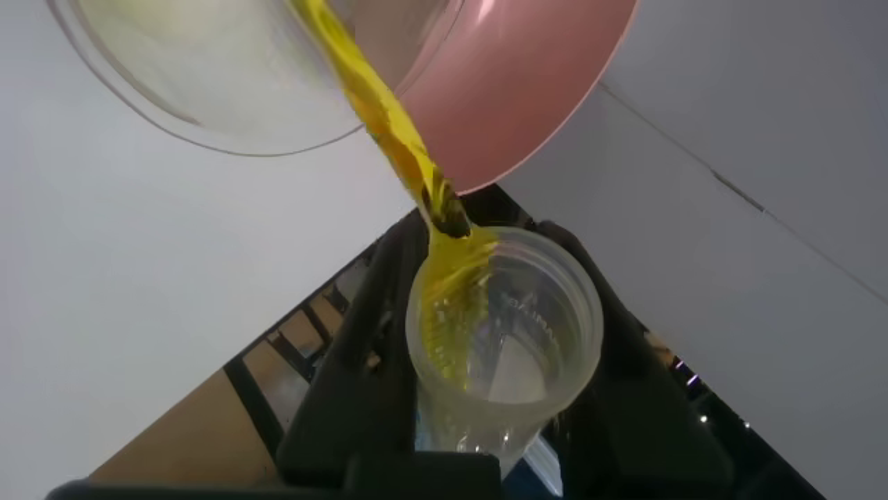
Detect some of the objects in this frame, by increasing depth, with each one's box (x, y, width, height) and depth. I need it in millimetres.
1. clear glass bowl: [49, 0, 413, 156]; 199 mm
2. pink bowl: [401, 0, 234, 193]; 271 mm

